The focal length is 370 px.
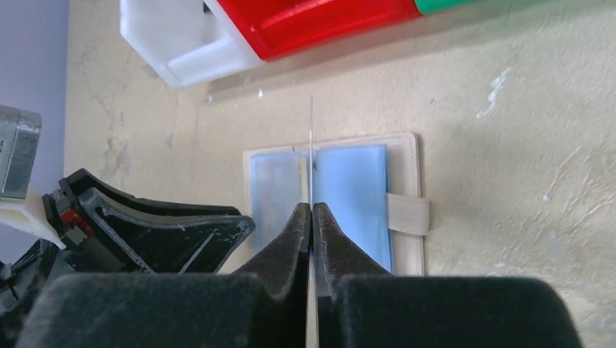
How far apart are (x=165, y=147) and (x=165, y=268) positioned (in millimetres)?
200

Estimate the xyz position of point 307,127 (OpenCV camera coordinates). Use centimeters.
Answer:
(0.0, -3.5, 28.4)

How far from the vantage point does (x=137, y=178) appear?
1.512 ft

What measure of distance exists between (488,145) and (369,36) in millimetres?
107

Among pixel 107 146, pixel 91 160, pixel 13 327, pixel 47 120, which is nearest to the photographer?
pixel 13 327

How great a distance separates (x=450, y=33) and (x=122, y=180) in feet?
1.433

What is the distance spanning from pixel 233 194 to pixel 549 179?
9.76 inches

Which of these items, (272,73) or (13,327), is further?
(272,73)

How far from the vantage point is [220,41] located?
27.9 centimetres

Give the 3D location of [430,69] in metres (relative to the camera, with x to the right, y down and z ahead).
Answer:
(0.074, -0.063, 0.220)

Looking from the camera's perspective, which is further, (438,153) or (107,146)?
(107,146)

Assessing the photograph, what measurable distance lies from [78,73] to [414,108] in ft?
1.844

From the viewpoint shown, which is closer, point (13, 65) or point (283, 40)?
point (283, 40)

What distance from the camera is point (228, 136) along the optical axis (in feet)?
1.131

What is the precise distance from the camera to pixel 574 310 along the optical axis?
17.6 cm

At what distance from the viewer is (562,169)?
17.8 cm

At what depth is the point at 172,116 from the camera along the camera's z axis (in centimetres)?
40.6

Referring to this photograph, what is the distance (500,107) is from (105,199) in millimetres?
232

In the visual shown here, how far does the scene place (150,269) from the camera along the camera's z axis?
0.243m

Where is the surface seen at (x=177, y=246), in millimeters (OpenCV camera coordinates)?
(-88, 49, 251)

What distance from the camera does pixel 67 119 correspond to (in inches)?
24.23

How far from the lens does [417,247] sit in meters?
0.225

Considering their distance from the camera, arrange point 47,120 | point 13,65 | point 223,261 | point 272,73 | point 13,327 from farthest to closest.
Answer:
1. point 47,120
2. point 13,65
3. point 272,73
4. point 223,261
5. point 13,327
